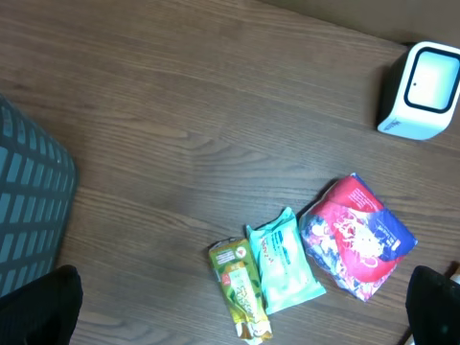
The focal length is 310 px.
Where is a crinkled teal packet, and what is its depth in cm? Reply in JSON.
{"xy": [291, 287], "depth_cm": 43.1}
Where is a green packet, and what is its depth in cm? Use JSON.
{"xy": [234, 264], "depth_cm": 41.1}
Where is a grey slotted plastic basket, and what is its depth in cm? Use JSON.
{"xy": [4, 172], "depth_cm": 25.2}
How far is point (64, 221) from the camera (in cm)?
41.7
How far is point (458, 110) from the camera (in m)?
0.52
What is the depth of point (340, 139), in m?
0.50
